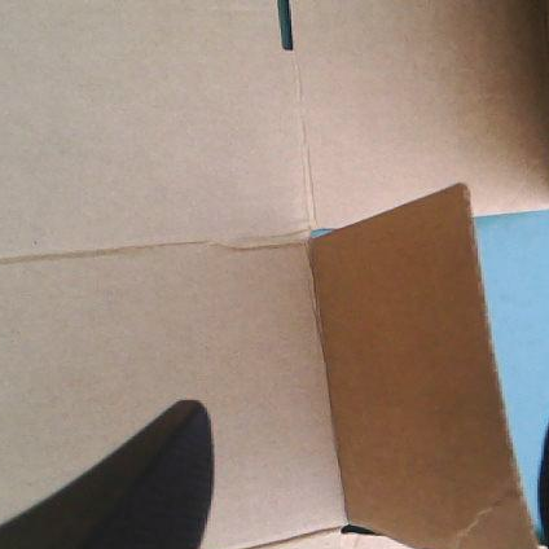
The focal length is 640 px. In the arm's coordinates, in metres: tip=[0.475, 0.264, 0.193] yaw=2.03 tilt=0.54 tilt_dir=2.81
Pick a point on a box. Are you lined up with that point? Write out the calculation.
Box: at (156, 156)
Going straight down, the gripper lands at: (258, 378)
Offset right in the image ≈ -0.034 m
Offset up in the image ≈ 0.071 m
Image right, in the arm's axes = (cos(yaw), sin(yaw)) = (cos(2.03), sin(2.03)) = (-0.443, 0.896)
Image up, in the arm's axes = (-sin(yaw), cos(yaw)) = (-0.896, -0.443)
Move = offset right × image right + offset up × image up = -0.034 × (-0.443, 0.896) + 0.071 × (-0.896, -0.443) = (-0.049, -0.062) m
New position = tip + move = (0.475, 0.264) + (-0.049, -0.062) = (0.426, 0.202) m
Distance to move = √((-0.049)² + (-0.062)²) = 0.079 m
Lined up (within 0.02 m)? 0.079 ≥ 0.02, so no
